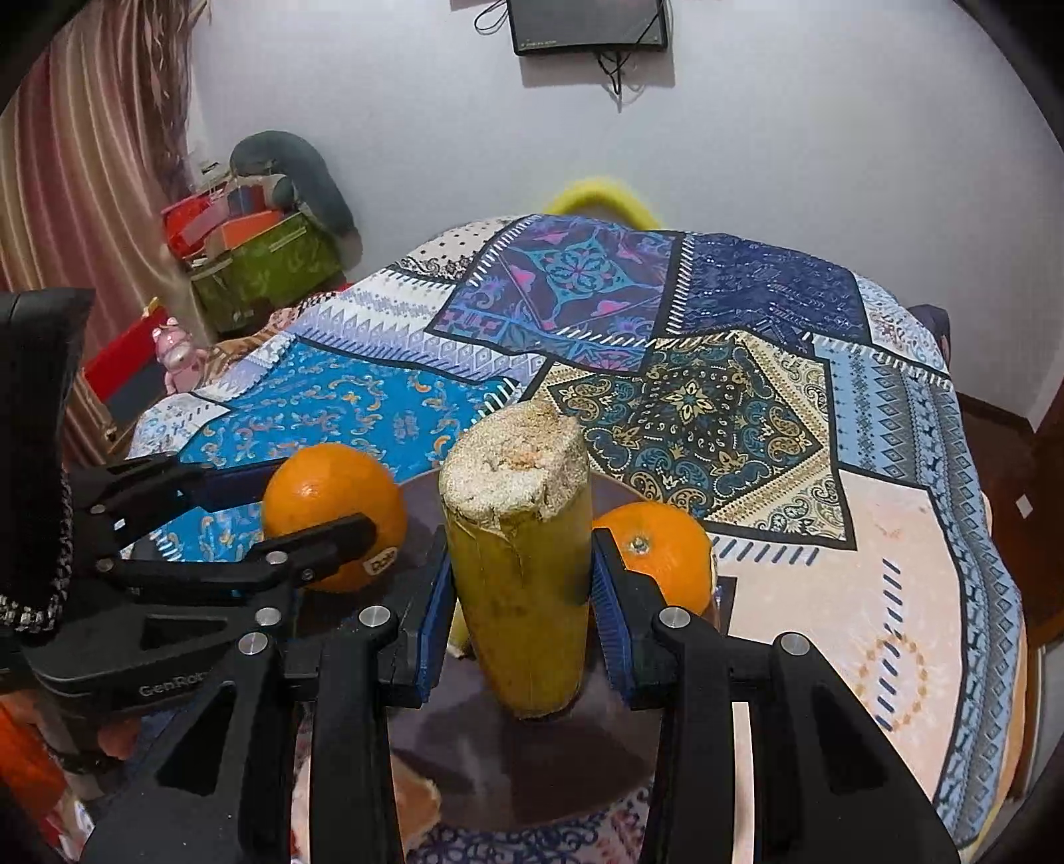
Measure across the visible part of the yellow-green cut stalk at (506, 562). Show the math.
Actual size ≈ 3.3 cm
Opposite edges: (453, 571), (590, 550)
Apparent size = √((590 - 453)² + (571 - 550)²) = 139 px
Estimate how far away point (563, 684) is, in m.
0.120
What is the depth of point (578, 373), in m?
0.320
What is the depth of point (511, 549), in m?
0.084
